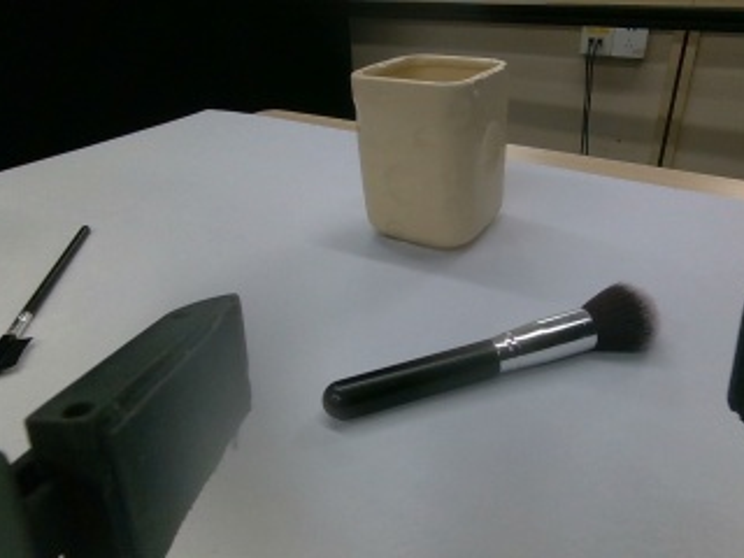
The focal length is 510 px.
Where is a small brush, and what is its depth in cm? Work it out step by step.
Location: (610, 326)
Opposite edges: (329, 387), (653, 311)
Apparent span = sqrt((653 - 329)^2 + (387 - 311)^2) = 333 px
Real span: about 15.5 cm
Distance from the camera = focal length * real span / apparent span = 510 * 15.5 / 333 = 23.7 cm
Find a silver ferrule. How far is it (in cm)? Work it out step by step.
Location: (559, 335)
Opposite edges: (497, 353), (594, 326)
Apparent span = sqrt((594 - 497)^2 + (353 - 326)^2) = 101 px
Real span: about 4.9 cm
Distance from the camera = focal length * real span / apparent span = 510 * 4.9 / 101 = 24.7 cm
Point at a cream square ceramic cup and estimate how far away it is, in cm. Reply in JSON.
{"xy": [431, 98], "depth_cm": 27.9}
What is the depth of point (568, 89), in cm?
143.8
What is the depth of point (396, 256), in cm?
33.3
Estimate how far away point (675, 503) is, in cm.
18.1
